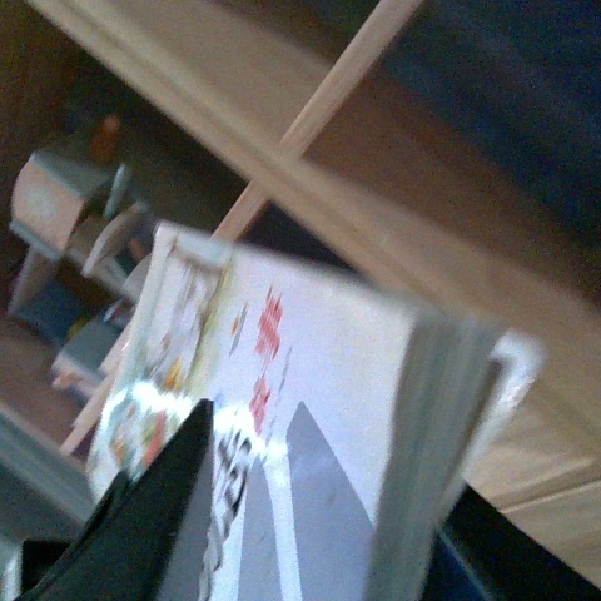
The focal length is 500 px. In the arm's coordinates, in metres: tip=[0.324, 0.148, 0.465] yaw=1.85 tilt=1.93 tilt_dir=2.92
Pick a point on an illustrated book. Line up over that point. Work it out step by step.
Illustrated book: at (253, 362)
Where the gripper would land: (292, 428)
Gap right in the picture ≈ 0.005 m (as if seen from straight overhead; perspective puts the point's pixel left of the landing spot)
Gap up in the picture ≈ 0.022 m
Picture right, in the arm's axes = (cos(yaw), sin(yaw)) = (cos(1.85), sin(1.85)) = (-0.276, 0.961)
Picture up, in the arm's axes = (-sin(yaw), cos(yaw)) = (-0.961, -0.276)
Move = gap right × picture right + gap up × picture up = 0.005 × (-0.276, 0.961) + 0.022 × (-0.961, -0.276) = (-0.023, -0.001) m
Goal = tip + move = (0.324, 0.148) + (-0.023, -0.001) = (0.301, 0.147) m
Distance to move = √((-0.023)² + (-0.001)²) = 0.023 m
Lined up before moving (within 0.02 m)? 0.023 ≥ 0.02, so no
